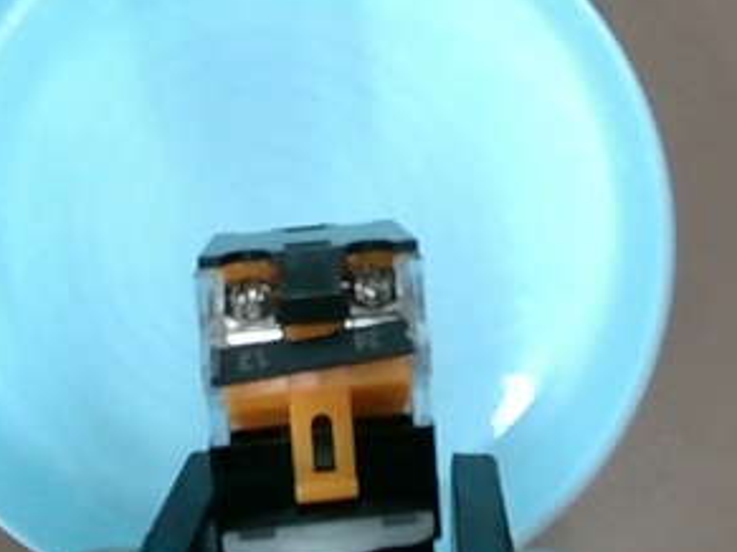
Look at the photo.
Estimate how far point [687, 219] lies from point [363, 155] in the physical scene. (in centimetres)
=> ~8.2cm
Could you check if point [363, 155] is closer to the camera than 13cm?
=> No
how far is point [176, 173] from point [664, 548] in real life
(in centimetres)
=> ~16.2cm
What's the depth of point [687, 219] in this frame? (in centimetres)
=> ~24.1cm
What's the depth of point [49, 512] in this frame? (in centimetres)
=> ~25.2cm
distance from camera to point [664, 383]? (in centimetres)
=> ~25.5cm
